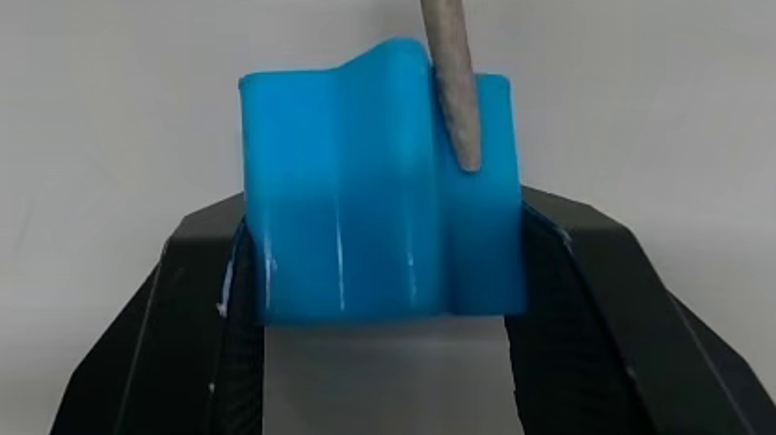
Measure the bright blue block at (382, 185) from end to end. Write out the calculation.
Real size ≈ 3.0 cm
Edge pixels: (375, 48), (389, 319)
Apparent size = √((389 − 375)² + (319 − 48)²) = 271 px
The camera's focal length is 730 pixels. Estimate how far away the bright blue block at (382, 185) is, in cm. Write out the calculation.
Distance = focal length × real size / apparent size = 730 × 3.0 / 271 = 8.1 cm
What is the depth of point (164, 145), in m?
0.103
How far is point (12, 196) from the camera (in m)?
0.100
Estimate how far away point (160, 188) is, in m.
0.101
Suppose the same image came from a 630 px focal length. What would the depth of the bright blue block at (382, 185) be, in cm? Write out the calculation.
Distance = focal length × real size / apparent size = 630 × 3.0 / 271 = 7.0 cm
